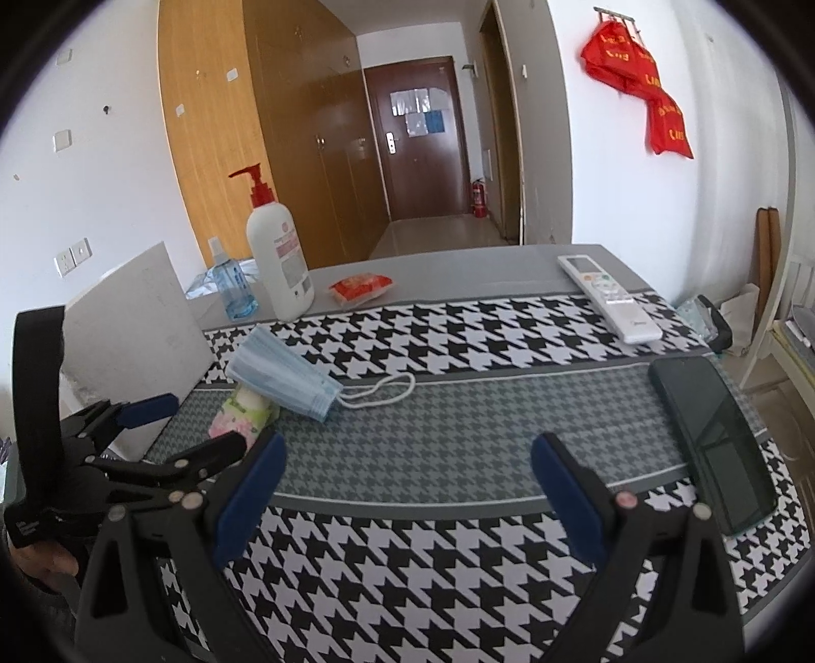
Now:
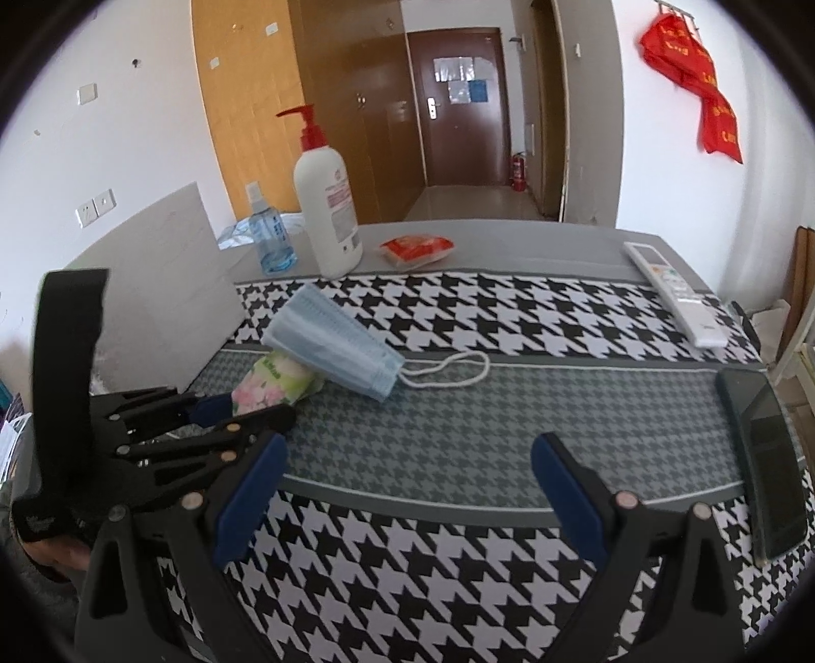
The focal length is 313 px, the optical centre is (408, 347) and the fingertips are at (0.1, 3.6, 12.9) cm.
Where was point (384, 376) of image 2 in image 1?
[322, 399]
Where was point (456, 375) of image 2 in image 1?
[386, 395]
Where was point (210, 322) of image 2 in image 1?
[184, 366]
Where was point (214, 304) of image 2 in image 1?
[186, 349]
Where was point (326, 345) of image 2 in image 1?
[274, 375]
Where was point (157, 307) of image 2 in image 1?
[137, 353]
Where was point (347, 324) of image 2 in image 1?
[291, 358]
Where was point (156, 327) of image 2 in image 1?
[137, 370]
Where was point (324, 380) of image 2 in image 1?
[279, 408]
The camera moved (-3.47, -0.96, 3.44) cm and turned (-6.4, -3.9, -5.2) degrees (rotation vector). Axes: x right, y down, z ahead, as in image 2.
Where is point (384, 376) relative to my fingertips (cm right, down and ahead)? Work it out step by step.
In image 1: (322, 399)
Lens distortion: too large to triangulate
Depth ~ 19.1 cm
Right of the camera = (x - centre x) * depth / focal length = (384 - 408) * 19.1 / 313 = -1.5 cm
Down from the camera = (y - centre y) * depth / focal length = (376 - 347) * 19.1 / 313 = 1.8 cm
Offset = (right, down, depth) - fingertips = (-1.5, 1.8, 19.1) - (0.1, 3.6, 12.9) = (-1.6, -1.8, 6.2) cm
Is that point where the fingertips would close? no
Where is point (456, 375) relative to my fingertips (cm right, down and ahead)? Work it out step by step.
In image 1: (386, 395)
Lens distortion: small
Without the rotation = (386, 395) rotated by (6.4, 3.9, 5.2) degrees = (405, 358)
Parallax in x = 405 - 456 = -51 px
Pixels from centre = 405 - 408 = -3 px
Depth = (focal length * move right - pixels from centre * move ahead) / parallax = (313 * (-3.47) - (-3) * 3.44) / (-51) = (-1086.11 - (-10.32)) / (-51) = -1075.79 / (-51) = 21.1 cm
Right of the camera = (x - centre x) * depth / focal length = (456 - 408) * 21.1 / 313 = 3.2 cm
Down from the camera = (y - centre y) * depth / focal length = (375 - 347) * 21.1 / 313 = 1.9 cm
Offset = (right, down, depth) - fingertips = (3.2, 1.9, 21.1) - (0.1, 3.6, 12.9) = (3.1, -1.7, 8.2) cm
Is that point where the fingertips would close? no
